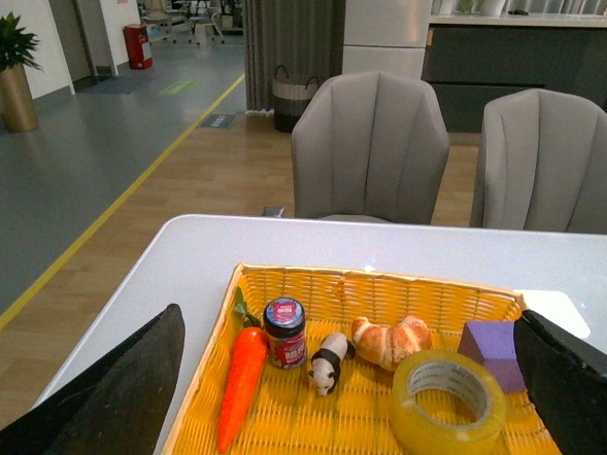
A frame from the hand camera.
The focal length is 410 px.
**Question:** How much more depth does point (x=303, y=334) have than point (x=108, y=364)? A rough figure will do.
**Answer:** 396 millimetres.

**Question:** How much larger is the depth of point (x=60, y=330) than that of point (x=145, y=273)? A rough figure will do.
**Answer:** 853 millimetres.

**Question:** What's the distance from my viewpoint to point (x=599, y=171)? A rough figure will do.
**Answer:** 1034 millimetres.

**Question:** How far is point (x=351, y=139) from point (x=145, y=273)? A rough figure will do.
**Answer:** 643 millimetres.

**Question:** please estimate depth for point (x=351, y=139)
A rough figure will do.
**Answer:** 1093 millimetres.

**Question:** How far back from the lens is point (x=591, y=111)? A rough figure will do.
**Answer:** 1019 millimetres.

**Question:** Checking: how far is point (x=599, y=171) from point (x=108, y=364)? A rough figure will do.
**Answer:** 1253 millimetres.

